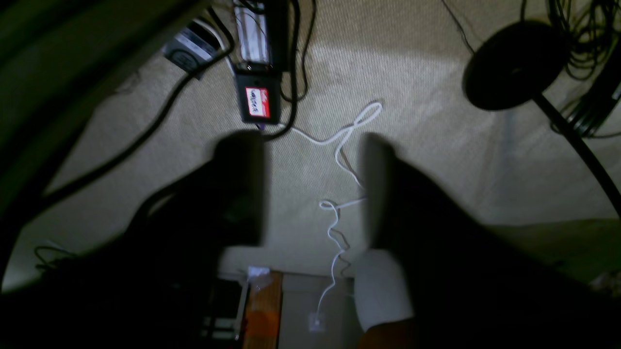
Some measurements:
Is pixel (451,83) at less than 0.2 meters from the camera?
no

